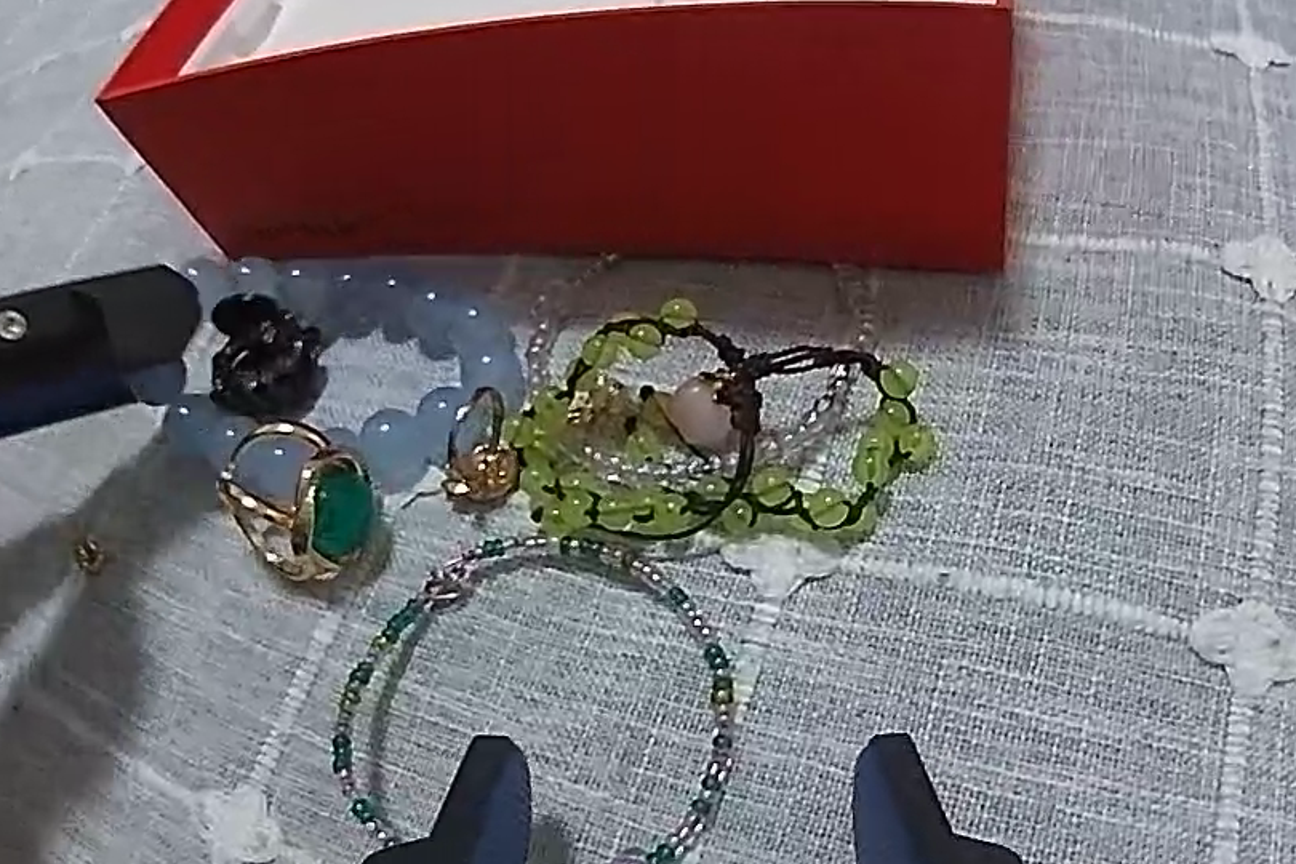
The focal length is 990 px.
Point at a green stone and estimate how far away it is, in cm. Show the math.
Location: (341, 495)
Edge pixels: (340, 563), (349, 462)
Apparent span = sqrt((349 - 340)^2 + (563 - 462)^2) = 101 px
Actual span ≈ 1.7 cm
Depth = focal length * actual span / apparent span = 990 * 1.7 / 101 = 16.7 cm
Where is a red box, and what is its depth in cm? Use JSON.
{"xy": [661, 127], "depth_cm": 15.4}
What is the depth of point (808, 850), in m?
0.13
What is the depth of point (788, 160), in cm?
15.3
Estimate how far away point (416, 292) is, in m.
0.19
